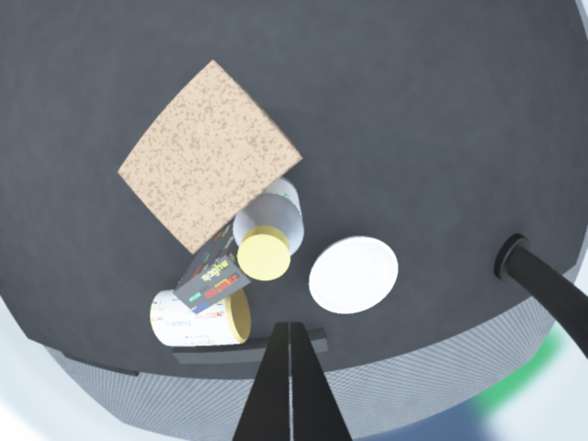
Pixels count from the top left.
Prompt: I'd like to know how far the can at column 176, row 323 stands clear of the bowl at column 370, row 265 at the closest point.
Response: ~8.3 centimetres

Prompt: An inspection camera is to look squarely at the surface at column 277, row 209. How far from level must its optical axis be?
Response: ~27 degrees

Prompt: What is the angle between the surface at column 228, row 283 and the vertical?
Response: ~90 degrees

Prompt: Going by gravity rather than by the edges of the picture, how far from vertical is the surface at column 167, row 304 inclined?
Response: ~23 degrees

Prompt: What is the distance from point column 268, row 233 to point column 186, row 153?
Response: ~6.5 centimetres

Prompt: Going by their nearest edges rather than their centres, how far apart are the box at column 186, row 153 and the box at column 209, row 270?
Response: ~3.5 centimetres

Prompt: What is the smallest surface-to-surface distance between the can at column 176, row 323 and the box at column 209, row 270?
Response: ~1.4 centimetres

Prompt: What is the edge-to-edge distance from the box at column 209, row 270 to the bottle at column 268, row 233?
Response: ~0.8 centimetres

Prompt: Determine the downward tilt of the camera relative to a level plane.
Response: ~69 degrees

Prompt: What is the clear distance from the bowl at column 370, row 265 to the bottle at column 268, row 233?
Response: ~4.6 centimetres

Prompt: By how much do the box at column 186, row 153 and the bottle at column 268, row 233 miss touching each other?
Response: ~0.7 centimetres

